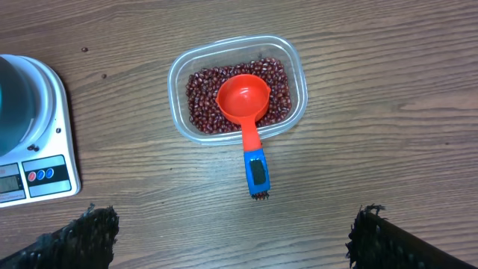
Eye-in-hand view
To line the gripper up with the bowl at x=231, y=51, it needs to move 0.3 inches left.
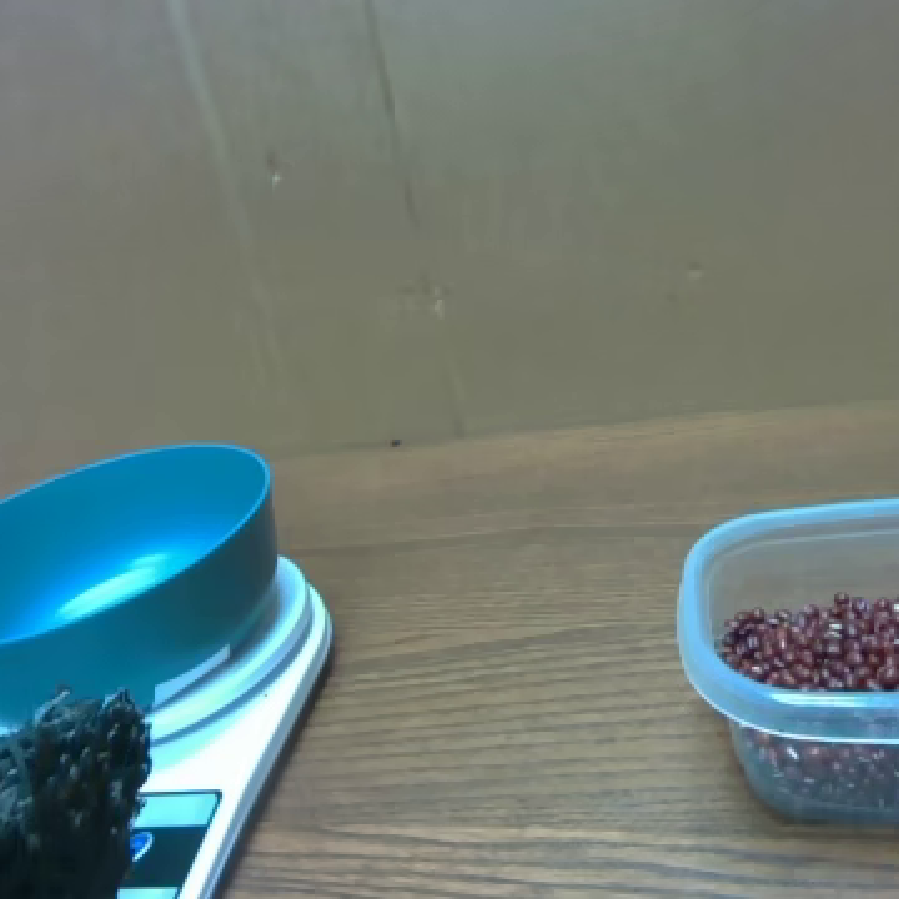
To line the gripper up with the blue bowl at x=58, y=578, it needs to move 10.1 inches left.
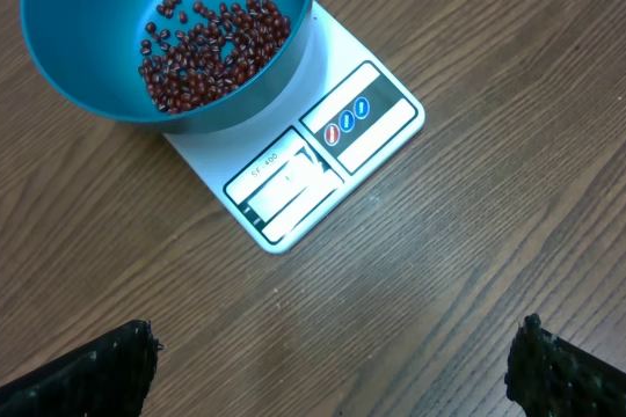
To line the gripper up with the blue bowl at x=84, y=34, it needs to move 6.4 inches left.
